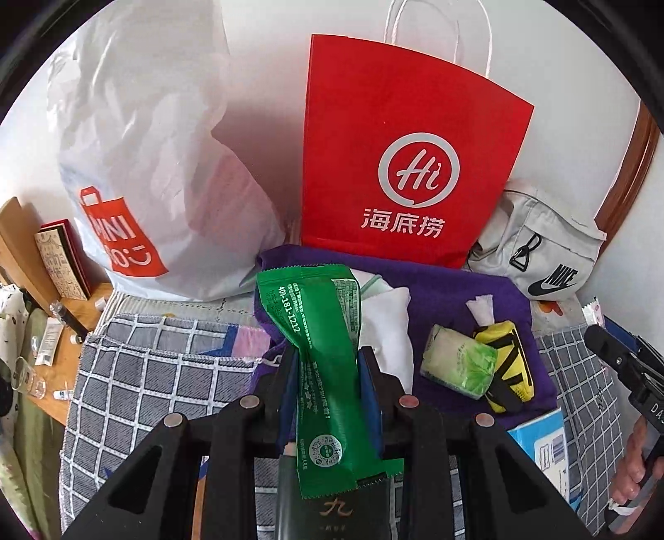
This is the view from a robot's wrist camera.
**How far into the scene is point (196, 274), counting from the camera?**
About 22.2cm from the camera.

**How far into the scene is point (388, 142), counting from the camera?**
About 19.8cm from the camera.

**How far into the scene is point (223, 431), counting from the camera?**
About 6.2cm from the camera.

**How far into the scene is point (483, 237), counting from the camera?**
About 31.2cm from the camera.

